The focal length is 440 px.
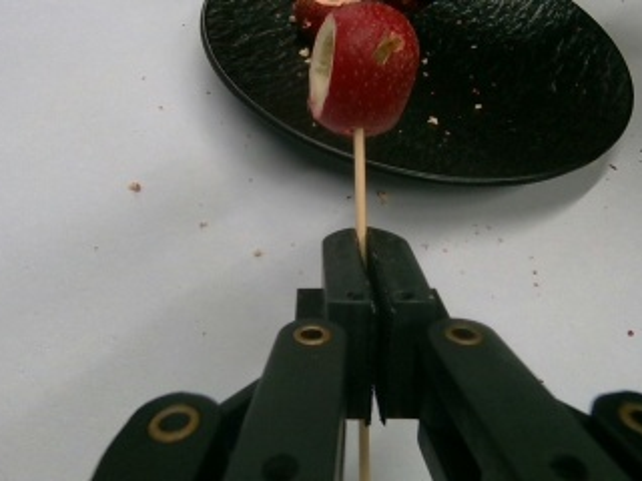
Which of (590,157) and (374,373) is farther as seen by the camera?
(590,157)

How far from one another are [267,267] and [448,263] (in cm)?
6.7

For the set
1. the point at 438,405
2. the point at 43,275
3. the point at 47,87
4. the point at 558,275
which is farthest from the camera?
the point at 47,87

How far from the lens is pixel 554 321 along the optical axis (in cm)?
15.3

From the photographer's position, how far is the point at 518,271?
0.538ft

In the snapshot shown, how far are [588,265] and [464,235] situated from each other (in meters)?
0.05

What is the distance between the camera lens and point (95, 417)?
0.395ft

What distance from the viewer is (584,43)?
229 millimetres

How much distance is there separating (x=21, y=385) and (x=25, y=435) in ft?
0.05

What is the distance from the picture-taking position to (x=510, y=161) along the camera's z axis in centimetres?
17.0

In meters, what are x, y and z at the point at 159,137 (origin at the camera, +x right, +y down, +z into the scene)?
(-0.069, -0.044, 0.184)

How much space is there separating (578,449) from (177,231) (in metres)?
0.14

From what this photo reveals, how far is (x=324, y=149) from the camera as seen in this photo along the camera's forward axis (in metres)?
0.16

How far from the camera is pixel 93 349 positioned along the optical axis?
0.430 ft

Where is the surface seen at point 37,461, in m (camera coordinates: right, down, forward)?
(-0.075, 0.058, 0.113)

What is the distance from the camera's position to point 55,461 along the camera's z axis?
4.46 inches

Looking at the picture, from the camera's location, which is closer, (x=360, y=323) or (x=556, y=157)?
(x=360, y=323)

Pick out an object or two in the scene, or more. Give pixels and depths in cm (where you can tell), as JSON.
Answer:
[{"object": "plate", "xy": [510, 91], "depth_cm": 21.2}, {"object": "thin wooden skewer", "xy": [358, 185]}]
